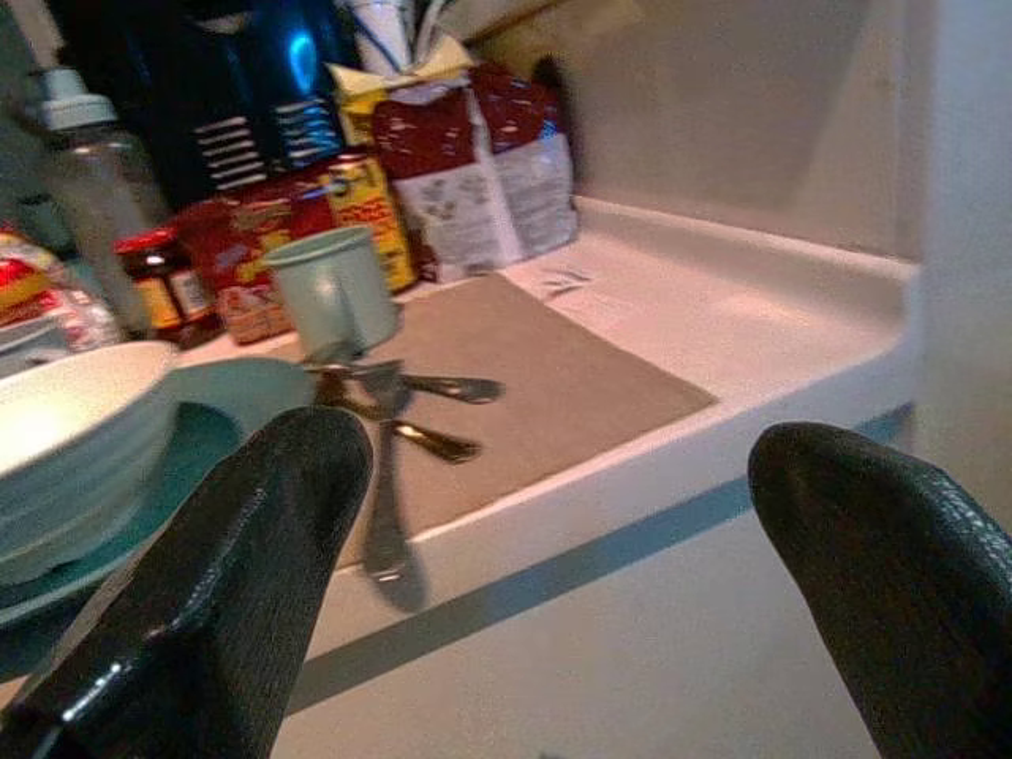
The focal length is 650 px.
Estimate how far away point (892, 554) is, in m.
0.069
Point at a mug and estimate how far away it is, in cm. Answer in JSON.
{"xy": [332, 288], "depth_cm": 44.5}
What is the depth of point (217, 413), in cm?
36.8
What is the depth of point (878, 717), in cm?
7.4
